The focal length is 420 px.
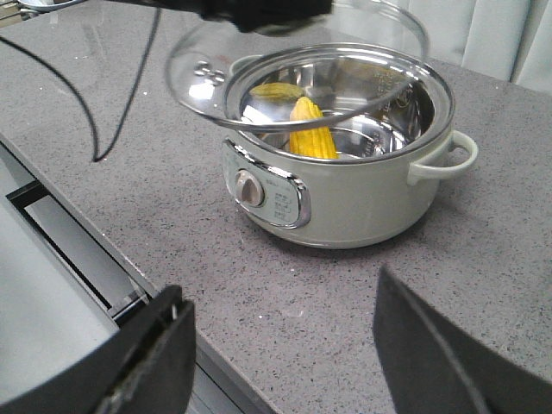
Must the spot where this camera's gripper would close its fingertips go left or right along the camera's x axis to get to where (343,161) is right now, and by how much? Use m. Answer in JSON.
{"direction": "right", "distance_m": 0.057}

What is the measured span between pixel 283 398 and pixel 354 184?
0.625 ft

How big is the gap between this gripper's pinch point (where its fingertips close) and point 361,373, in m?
0.29

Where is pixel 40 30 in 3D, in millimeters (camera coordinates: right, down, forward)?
(-514, -368, 947)

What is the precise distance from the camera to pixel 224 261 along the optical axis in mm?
460

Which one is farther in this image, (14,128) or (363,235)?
(14,128)

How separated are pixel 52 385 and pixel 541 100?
2.516ft

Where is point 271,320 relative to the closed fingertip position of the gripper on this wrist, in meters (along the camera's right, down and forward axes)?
(-0.005, 0.086, 0.289)

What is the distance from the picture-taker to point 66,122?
2.205ft

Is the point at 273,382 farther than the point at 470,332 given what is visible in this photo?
No

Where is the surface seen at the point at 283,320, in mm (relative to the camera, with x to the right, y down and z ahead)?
(9, 118, 405)

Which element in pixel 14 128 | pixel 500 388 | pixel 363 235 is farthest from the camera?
pixel 14 128

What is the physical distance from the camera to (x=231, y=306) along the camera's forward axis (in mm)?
419

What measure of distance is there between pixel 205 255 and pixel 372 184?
0.659 feet

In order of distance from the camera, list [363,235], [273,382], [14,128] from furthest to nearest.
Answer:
1. [14,128]
2. [363,235]
3. [273,382]

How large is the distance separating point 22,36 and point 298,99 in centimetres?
73.8

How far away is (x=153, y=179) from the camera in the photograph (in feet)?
1.85

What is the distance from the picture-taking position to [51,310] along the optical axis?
1317 millimetres

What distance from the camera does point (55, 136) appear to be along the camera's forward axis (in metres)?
0.65

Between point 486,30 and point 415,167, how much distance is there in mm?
442

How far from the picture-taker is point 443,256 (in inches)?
17.81

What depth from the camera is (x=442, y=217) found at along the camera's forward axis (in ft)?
1.62

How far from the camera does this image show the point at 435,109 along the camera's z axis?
1.381 ft

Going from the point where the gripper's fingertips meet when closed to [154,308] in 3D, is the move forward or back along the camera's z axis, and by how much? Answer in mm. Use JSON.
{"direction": "back", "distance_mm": 19}

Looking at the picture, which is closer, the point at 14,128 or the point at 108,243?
the point at 108,243

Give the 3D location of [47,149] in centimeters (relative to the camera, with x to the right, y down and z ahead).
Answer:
(-32.9, -6.9, 62.3)

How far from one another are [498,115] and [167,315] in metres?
0.67
